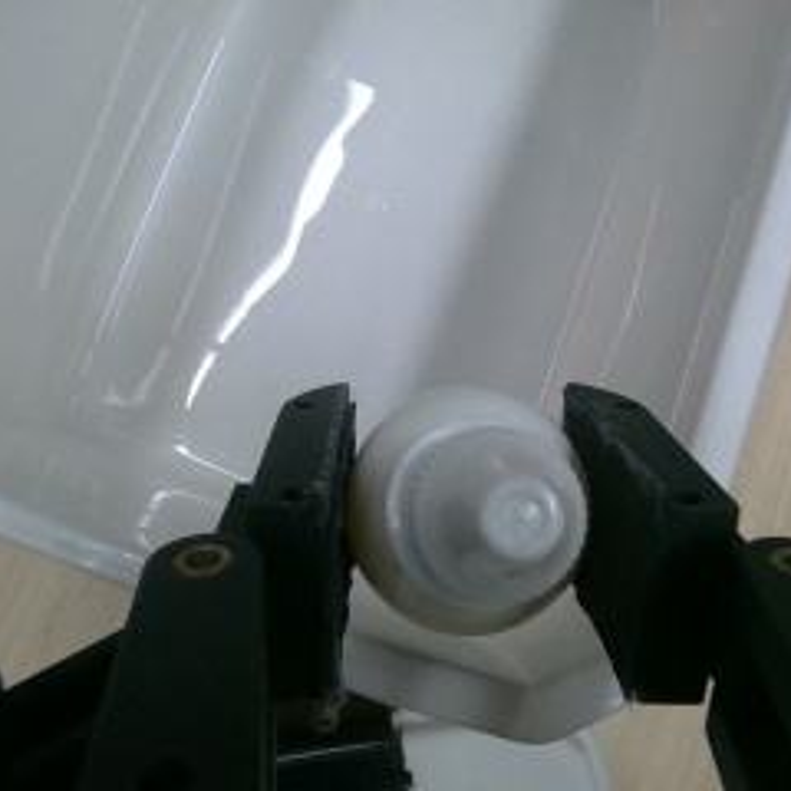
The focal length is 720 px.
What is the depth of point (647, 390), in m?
0.237
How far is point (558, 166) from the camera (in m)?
0.249
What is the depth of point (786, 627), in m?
0.060
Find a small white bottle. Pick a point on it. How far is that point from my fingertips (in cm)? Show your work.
Where the fingertips would meet: pixel (456, 443), depth ≈ 11.4 cm
Small white bottle: pixel (466, 512), depth ≈ 8.1 cm
Forward = object depth - fingertip depth = 8.1 - 11.4 = -3.3 cm
Right of the fingertips ≈ -0.2 cm
Down from the fingertips ≈ 0.6 cm
Total distance = √(forward² + right² + down²) = √((-3.3)² + (-0.2)² + 0.6²) = 3.4 cm
